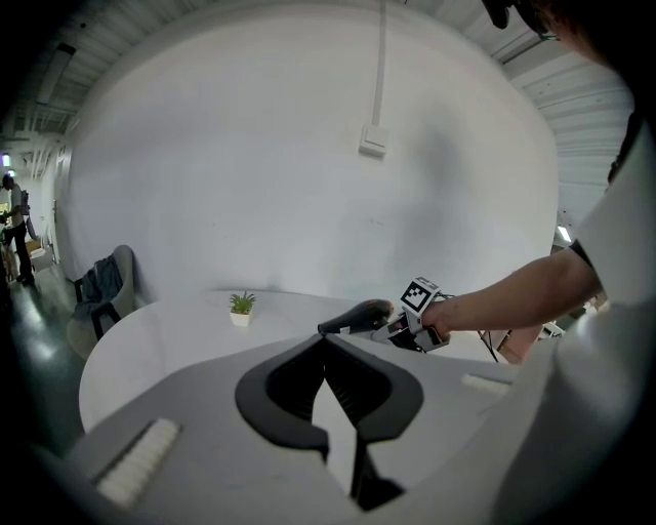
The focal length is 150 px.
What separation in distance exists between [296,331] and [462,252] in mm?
755

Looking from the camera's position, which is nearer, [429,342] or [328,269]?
[429,342]

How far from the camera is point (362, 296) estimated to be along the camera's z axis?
599 mm

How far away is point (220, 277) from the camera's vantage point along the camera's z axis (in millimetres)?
553

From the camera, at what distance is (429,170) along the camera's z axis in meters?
0.47

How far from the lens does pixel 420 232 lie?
0.53m

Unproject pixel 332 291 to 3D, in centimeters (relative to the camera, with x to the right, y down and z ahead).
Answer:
(2.2, 11.6, 58.6)

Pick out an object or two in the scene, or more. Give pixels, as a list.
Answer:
- hair dryer [353,318]

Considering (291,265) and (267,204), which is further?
(291,265)

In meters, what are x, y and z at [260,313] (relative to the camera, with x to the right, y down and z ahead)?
(-0.200, 0.157, 0.434)

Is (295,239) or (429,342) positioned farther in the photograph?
(295,239)

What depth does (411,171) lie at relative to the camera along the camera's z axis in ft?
1.54

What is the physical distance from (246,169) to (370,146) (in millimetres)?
414

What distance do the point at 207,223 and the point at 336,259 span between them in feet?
1.67

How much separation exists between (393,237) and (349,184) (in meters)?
0.25

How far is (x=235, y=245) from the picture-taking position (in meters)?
0.52

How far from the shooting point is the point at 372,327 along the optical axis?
396mm

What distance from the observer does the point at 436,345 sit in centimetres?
28.4
